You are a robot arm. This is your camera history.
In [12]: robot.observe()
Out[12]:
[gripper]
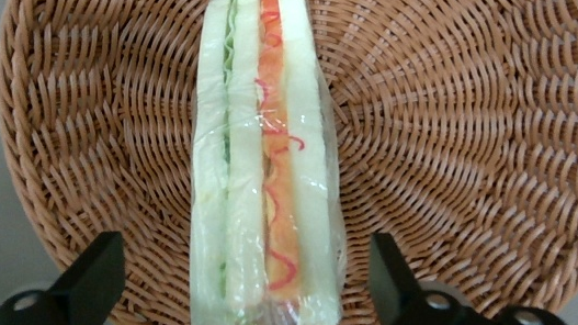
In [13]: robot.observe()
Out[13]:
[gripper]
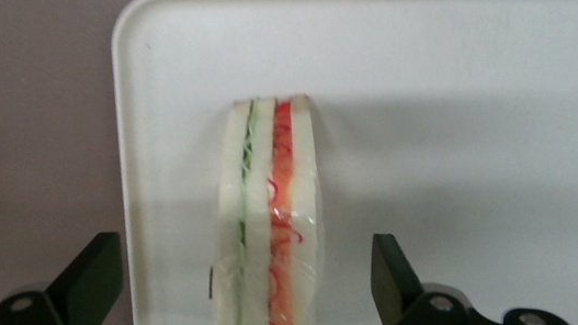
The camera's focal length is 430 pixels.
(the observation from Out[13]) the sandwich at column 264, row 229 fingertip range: 0.020 meters
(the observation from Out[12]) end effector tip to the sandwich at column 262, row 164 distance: 0.034 meters
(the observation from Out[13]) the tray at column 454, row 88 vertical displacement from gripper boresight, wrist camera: Up: 0.046 meters
